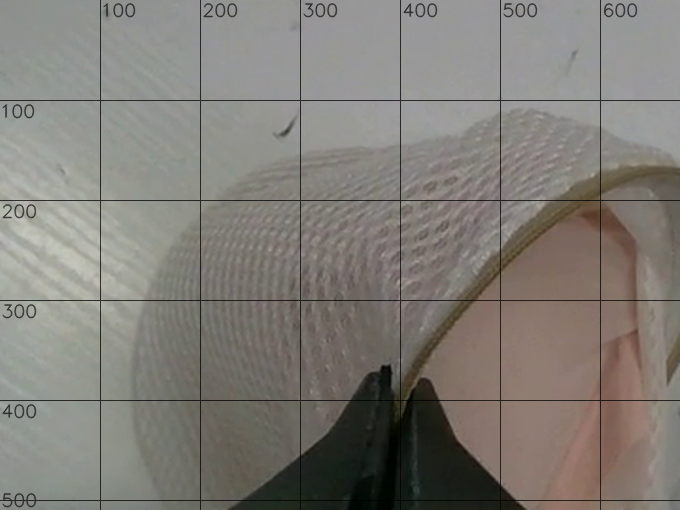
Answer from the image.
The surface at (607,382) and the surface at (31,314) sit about 18cm from each other.
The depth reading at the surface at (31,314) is 24cm.
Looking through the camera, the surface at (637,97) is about 35cm away.
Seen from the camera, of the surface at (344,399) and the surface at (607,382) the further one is the surface at (607,382).
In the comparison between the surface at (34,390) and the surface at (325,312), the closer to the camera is the surface at (325,312).
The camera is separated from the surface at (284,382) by 18cm.
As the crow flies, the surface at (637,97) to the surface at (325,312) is 25cm.
